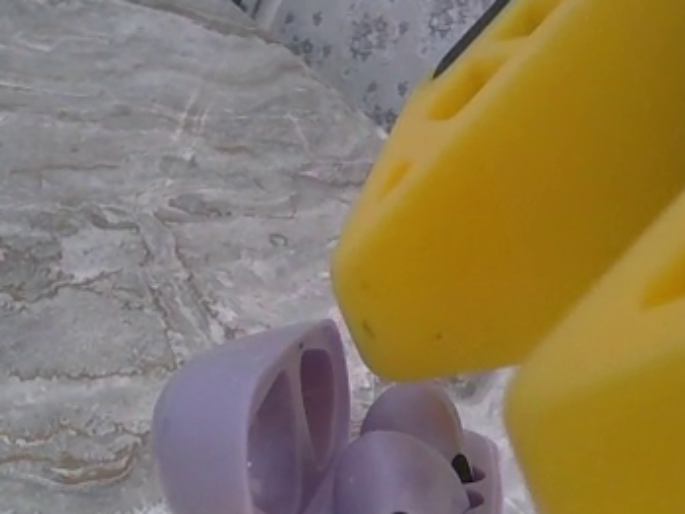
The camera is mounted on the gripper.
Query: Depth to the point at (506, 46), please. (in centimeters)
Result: 9.0 centimeters
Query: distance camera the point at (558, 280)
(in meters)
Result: 0.087 meters
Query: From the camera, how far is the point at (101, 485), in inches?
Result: 11.8 inches
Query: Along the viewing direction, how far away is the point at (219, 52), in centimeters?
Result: 65.0 centimeters
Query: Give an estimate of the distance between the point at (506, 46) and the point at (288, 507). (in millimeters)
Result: 57 millimeters
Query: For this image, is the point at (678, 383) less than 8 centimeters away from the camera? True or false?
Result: true
